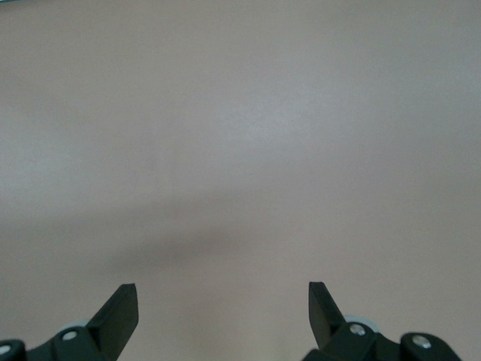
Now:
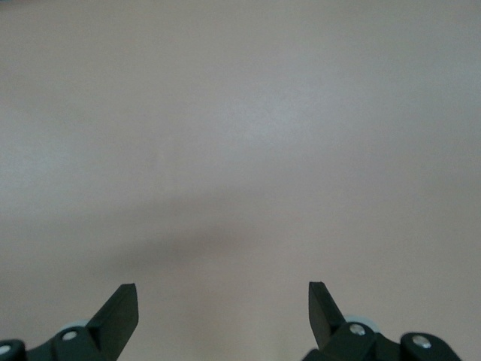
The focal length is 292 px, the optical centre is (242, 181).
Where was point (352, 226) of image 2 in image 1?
[352, 227]
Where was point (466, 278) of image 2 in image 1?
[465, 279]
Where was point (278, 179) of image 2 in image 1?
[278, 180]
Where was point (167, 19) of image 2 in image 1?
[168, 20]
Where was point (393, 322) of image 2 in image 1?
[393, 322]
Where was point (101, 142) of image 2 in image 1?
[102, 143]
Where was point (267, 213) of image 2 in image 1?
[267, 214]
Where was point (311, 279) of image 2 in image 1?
[311, 279]
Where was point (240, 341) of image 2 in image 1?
[239, 341]
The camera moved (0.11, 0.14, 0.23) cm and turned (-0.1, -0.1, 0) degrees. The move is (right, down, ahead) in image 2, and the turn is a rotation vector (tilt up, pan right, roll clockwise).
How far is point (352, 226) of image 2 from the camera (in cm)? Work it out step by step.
Same point in image 1: (352, 227)
Lens distortion: small
Corrected for the turn = (352, 227) rotated by (0.1, 0.1, 0) degrees = (353, 227)
Shift in x = 353 - 352 = 1 px, too small to triangulate
Estimated depth: about 63.6 cm
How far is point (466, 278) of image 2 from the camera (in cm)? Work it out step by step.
Same point in image 1: (465, 279)
Lens distortion: small
Corrected for the turn = (465, 279) rotated by (0.1, 0.1, 0) degrees = (466, 279)
Shift in y = 279 - 278 = 1 px, too small to triangulate
Estimated depth: about 65.5 cm
